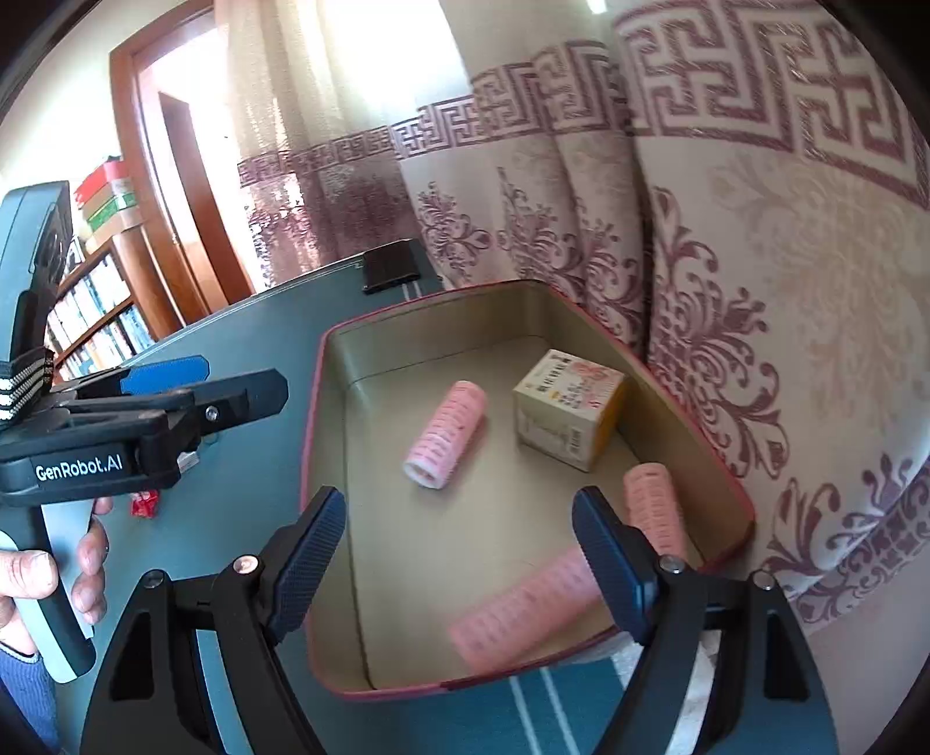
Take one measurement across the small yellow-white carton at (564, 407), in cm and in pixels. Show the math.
Actual span ≈ 6.1 cm
Opposite edges: (544, 453), (587, 359)
Apparent span = √((587 − 544)² + (453 − 359)²) = 103 px
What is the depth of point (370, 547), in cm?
18.5
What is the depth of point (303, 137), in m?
0.442
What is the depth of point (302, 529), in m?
0.084
